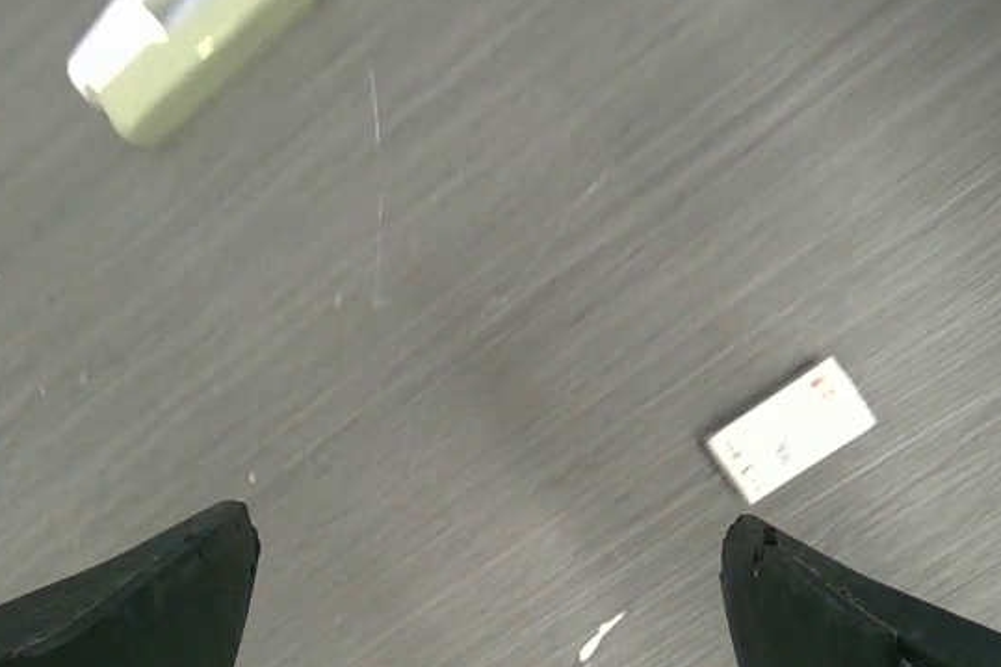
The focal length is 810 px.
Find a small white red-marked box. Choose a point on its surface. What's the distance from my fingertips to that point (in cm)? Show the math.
Where the fingertips would meet: pixel (483, 528), depth ≈ 14.9 cm
Small white red-marked box: pixel (810, 420), depth ≈ 30.5 cm
Forward = object depth − fingertip depth = 30.5 − 14.9 = 15.6 cm
Right of the fingertips ≈ 12.1 cm
Down from the fingertips ≈ -2.3 cm
Total distance = √(forward² + right² + down²) = √(15.6² + 12.1² + (-2.3)²) = 19.9 cm
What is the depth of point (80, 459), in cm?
37.0
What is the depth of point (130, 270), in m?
0.360
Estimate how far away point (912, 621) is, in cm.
9.1
